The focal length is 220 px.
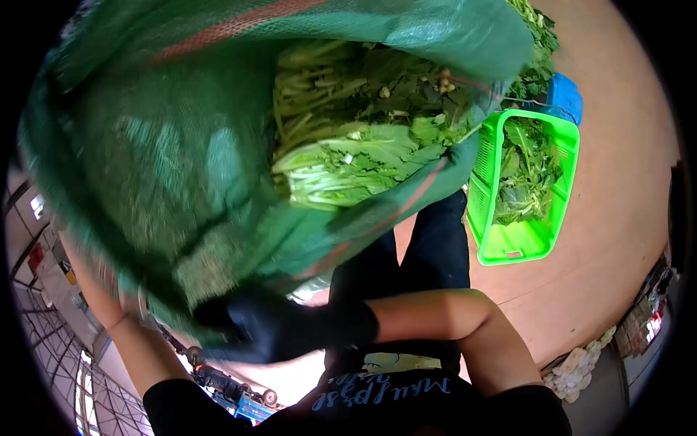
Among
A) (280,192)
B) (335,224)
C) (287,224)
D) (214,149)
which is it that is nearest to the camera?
(214,149)

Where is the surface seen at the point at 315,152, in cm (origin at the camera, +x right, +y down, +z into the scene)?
(-6.2, -13.3, 44.0)

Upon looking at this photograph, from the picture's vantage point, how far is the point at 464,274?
1.725 ft

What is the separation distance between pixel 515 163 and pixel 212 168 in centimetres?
106.9

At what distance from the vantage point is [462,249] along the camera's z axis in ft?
1.947

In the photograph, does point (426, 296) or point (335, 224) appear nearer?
point (426, 296)

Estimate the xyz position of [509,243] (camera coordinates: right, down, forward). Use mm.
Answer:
(871, 137, 955)

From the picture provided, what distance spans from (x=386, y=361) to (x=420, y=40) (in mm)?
454

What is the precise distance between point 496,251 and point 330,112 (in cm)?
102.5

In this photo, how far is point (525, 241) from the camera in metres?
0.927

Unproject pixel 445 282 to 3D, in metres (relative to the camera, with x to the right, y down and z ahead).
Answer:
(0.240, 0.156, 0.488)

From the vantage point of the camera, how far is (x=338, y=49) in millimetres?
317

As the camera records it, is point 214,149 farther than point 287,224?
No

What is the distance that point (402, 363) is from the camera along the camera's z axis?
0.298 metres

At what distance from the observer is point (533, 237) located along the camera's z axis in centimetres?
90.8

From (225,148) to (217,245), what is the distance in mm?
105

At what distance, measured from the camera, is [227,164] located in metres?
0.214

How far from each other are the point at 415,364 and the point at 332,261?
0.215 m

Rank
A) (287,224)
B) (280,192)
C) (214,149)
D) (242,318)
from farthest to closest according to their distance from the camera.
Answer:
(280,192) → (287,224) → (214,149) → (242,318)

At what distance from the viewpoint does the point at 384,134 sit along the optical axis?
463 mm

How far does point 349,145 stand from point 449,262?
15.29 inches

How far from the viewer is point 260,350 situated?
138 mm

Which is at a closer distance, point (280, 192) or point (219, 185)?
point (219, 185)
